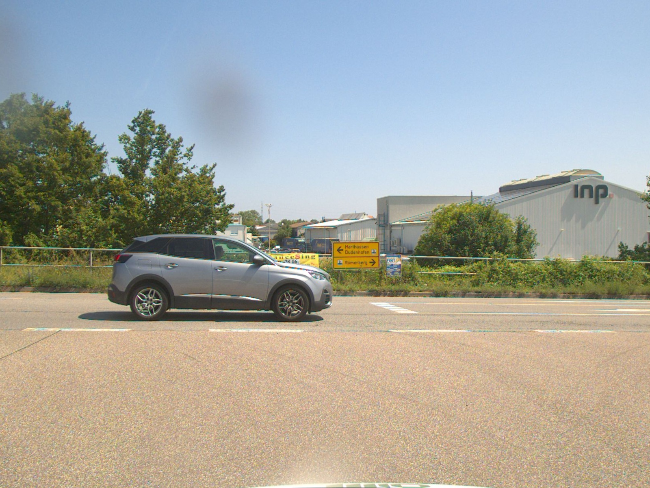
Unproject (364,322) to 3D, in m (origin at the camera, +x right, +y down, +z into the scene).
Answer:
(0.78, 1.47, 12.89)

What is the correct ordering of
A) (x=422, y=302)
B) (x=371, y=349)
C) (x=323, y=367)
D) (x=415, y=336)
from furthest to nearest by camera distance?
(x=422, y=302) > (x=415, y=336) > (x=371, y=349) > (x=323, y=367)

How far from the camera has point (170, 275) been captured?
1248 centimetres

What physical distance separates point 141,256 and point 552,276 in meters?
18.6

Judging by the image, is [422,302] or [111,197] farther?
[111,197]

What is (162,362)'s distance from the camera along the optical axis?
808 centimetres

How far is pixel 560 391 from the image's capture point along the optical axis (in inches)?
277

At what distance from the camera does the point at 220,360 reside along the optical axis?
822cm

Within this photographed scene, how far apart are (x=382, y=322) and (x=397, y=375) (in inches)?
213

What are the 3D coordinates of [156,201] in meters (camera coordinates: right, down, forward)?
(-6.55, -1.58, 25.68)

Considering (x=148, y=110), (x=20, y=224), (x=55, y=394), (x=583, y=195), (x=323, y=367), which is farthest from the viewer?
(x=583, y=195)

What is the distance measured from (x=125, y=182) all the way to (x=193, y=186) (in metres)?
2.68

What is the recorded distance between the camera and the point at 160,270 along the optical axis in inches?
491

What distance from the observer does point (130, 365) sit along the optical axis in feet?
26.1

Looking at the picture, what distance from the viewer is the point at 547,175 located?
70434 mm

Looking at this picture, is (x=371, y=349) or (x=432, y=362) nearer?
(x=432, y=362)

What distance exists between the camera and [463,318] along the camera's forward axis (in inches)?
555

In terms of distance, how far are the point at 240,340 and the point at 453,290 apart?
542 inches

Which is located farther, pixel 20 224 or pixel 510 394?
pixel 20 224

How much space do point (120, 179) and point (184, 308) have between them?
18.2 m

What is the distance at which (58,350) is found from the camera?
888 centimetres

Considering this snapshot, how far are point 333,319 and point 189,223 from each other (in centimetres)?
1590

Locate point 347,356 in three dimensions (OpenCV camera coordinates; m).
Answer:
(0.30, 1.42, 8.73)
